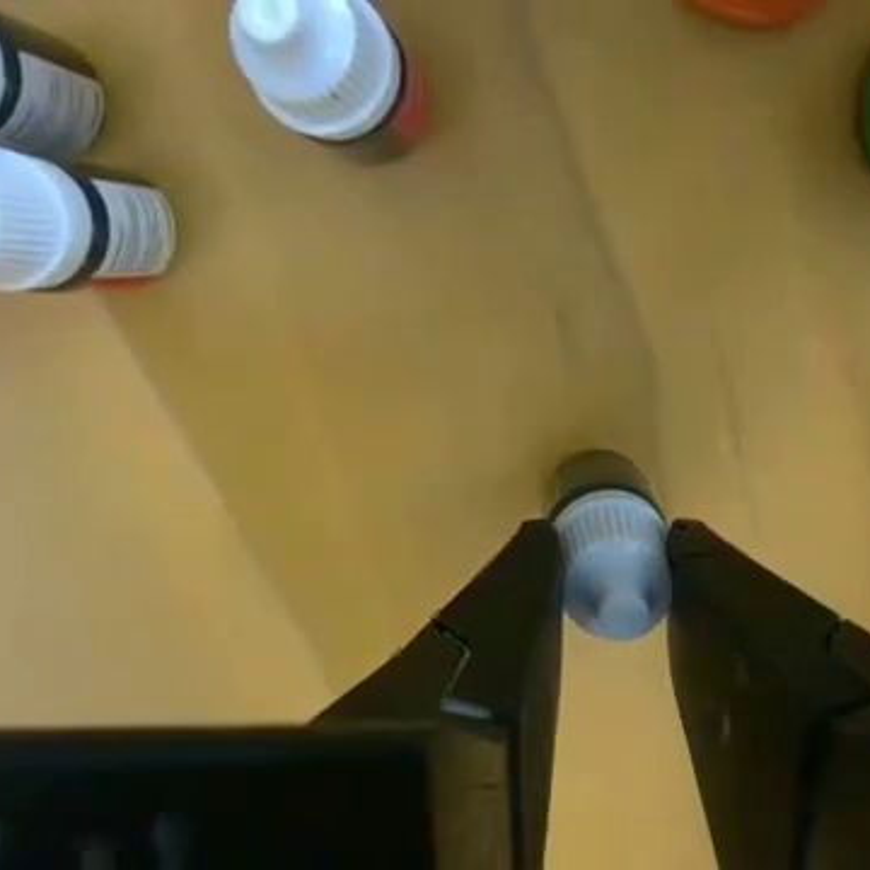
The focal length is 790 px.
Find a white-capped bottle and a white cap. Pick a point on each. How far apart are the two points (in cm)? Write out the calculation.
White-capped bottle: at (1, 221), depth ≈ 9.5 cm
White cap: at (612, 528), depth ≈ 10.2 cm
Offset across the image ≈ 8.4 cm
Depth offset = 10.2 − 9.5 = 0.7 cm
Distance = √(offset across the image² + depth offset²) = √(8.4² + 0.7²) = 8.4 cm
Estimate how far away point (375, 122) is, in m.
0.102
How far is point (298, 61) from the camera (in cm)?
8.9
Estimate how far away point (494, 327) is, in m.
0.137
